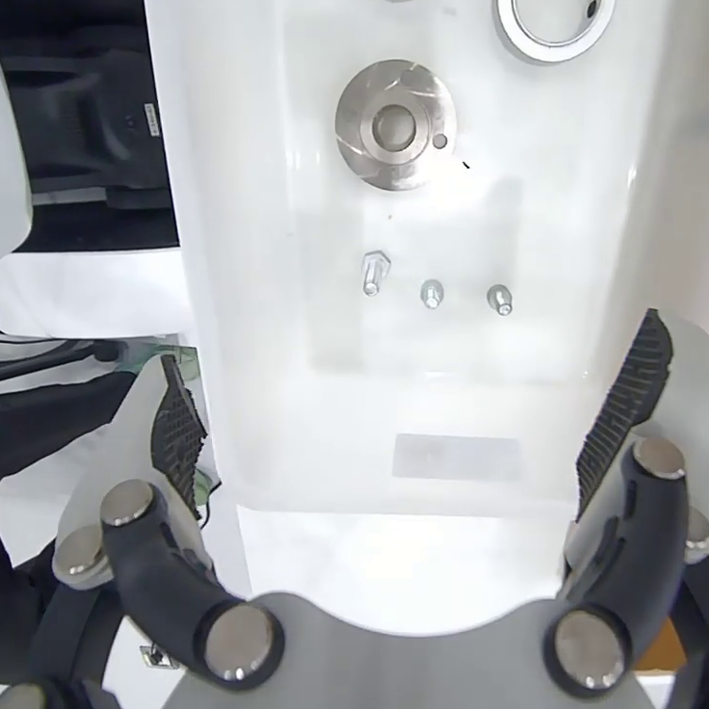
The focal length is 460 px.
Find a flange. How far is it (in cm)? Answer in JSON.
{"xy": [395, 124], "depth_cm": 20.0}
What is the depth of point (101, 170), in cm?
61.9
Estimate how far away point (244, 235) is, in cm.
23.5
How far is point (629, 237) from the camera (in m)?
0.236
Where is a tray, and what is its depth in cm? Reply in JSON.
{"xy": [597, 223], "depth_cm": 23.5}
